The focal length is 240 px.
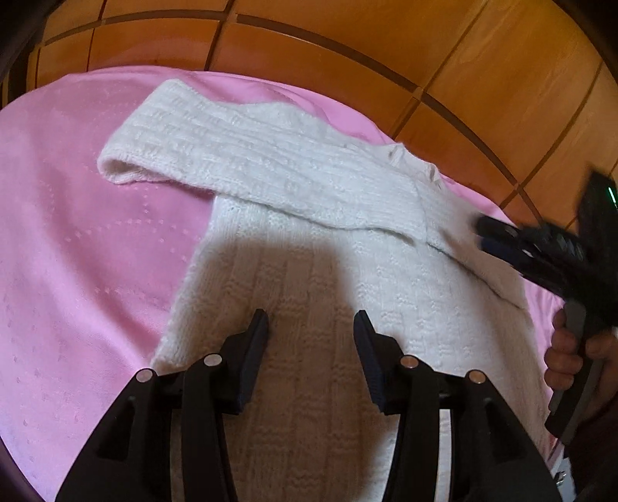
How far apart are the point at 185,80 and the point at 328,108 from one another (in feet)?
0.80

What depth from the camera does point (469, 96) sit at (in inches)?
12.12

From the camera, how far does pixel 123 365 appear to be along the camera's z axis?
72 mm

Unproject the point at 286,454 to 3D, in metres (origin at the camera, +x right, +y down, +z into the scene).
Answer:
(-0.009, 0.089, 0.079)

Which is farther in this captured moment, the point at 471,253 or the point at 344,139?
the point at 344,139

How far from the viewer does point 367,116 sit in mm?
395

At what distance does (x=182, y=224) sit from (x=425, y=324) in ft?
0.60

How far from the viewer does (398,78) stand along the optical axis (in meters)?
0.32

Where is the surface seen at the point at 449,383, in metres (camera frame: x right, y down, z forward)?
(0.055, 0.048, 0.068)

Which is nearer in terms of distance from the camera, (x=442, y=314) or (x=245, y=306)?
(x=245, y=306)

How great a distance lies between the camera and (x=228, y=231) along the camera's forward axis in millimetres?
144

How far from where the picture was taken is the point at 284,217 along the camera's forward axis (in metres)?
0.17

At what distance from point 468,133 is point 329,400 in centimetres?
55.7

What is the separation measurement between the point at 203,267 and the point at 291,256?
56 mm

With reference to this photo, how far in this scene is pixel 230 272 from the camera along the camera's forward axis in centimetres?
12.8

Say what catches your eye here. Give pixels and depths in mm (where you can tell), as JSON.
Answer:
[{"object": "pink sheet", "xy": [77, 251]}, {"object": "wooden panelled headboard", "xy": [348, 46]}, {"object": "white knitted sweater", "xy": [309, 270], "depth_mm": 150}]

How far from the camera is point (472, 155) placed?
0.41m

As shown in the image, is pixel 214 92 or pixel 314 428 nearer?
pixel 314 428
